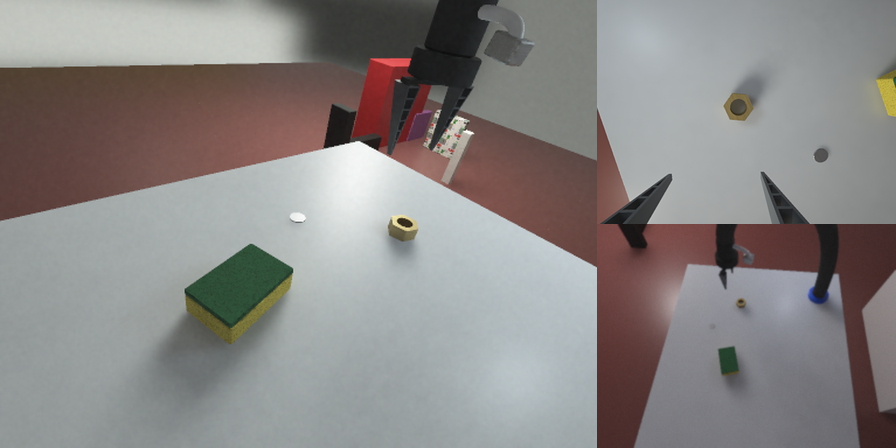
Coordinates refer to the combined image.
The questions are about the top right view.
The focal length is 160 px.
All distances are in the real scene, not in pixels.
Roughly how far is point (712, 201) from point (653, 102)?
0.194 m

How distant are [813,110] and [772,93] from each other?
0.072 metres

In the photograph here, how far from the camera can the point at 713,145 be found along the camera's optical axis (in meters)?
0.259

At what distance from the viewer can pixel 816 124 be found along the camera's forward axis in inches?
10.58

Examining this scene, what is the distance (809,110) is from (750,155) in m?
0.121

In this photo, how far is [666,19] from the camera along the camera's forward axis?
225mm

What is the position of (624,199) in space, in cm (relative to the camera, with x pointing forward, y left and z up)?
(115.0, 93.2, -67.2)

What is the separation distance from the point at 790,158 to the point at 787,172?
2.5 centimetres

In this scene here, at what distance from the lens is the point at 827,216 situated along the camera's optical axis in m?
0.298

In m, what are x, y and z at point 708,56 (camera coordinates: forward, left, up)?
(0.238, 0.058, 0.083)

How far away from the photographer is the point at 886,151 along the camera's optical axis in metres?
0.287

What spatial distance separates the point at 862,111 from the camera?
27.2cm

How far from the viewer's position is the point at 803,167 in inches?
10.97

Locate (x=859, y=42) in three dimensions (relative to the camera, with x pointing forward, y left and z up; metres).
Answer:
(0.254, -0.168, 0.104)

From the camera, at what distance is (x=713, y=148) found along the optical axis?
26.0 cm

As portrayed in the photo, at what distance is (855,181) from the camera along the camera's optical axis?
0.291m

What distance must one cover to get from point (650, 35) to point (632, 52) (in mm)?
38
